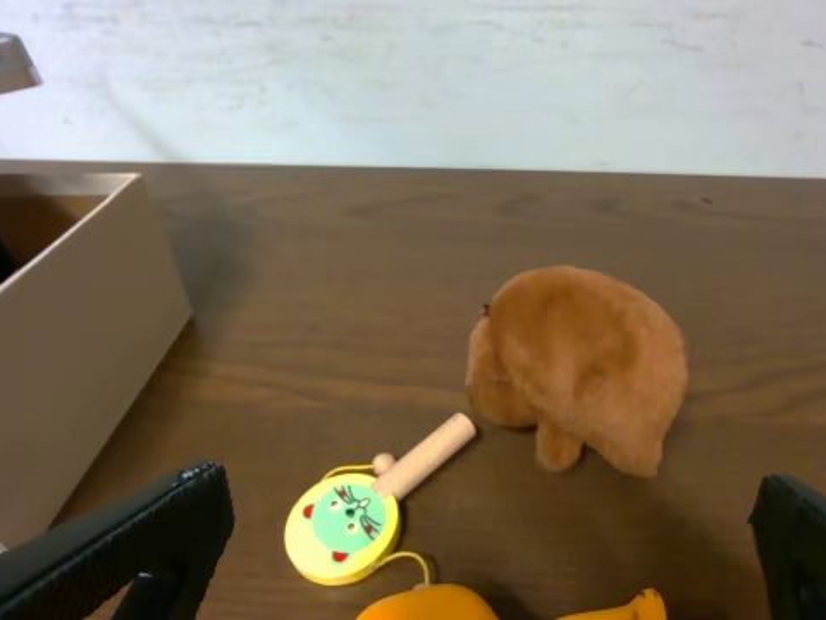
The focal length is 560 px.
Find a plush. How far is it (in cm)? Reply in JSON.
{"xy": [579, 362], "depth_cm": 24.5}
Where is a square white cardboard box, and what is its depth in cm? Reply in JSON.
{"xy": [54, 350], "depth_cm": 25.0}
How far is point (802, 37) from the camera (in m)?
0.512
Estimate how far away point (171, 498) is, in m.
0.083
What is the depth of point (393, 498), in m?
0.250
